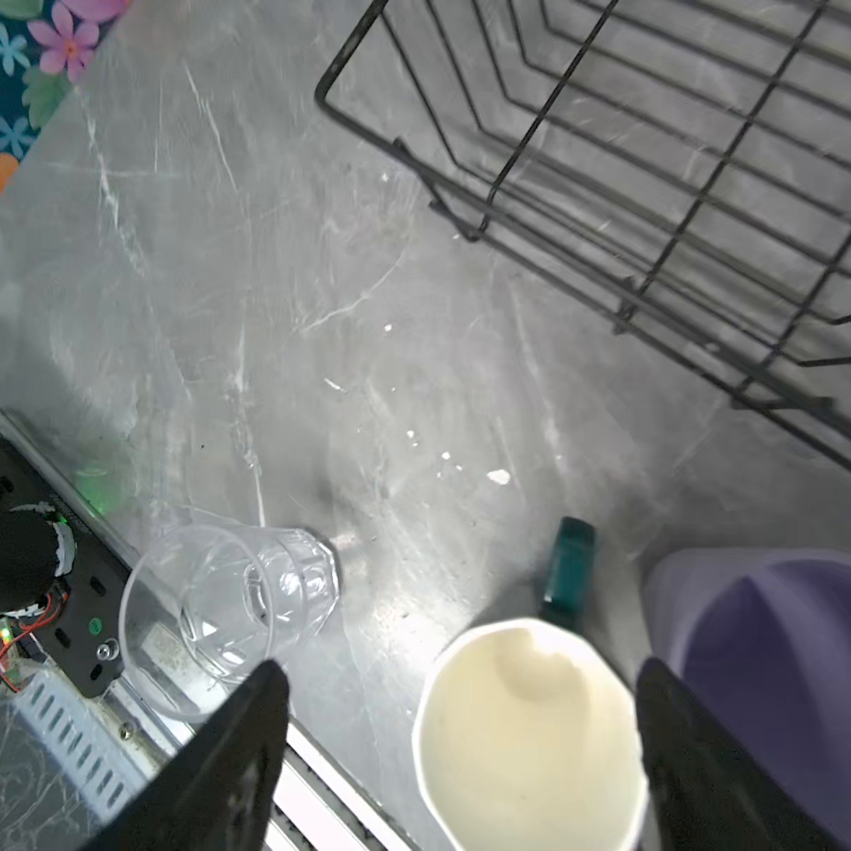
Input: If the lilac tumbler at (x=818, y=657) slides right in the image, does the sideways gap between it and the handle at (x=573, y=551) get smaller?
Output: no
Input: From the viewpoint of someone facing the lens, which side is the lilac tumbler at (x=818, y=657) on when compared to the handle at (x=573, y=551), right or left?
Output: left
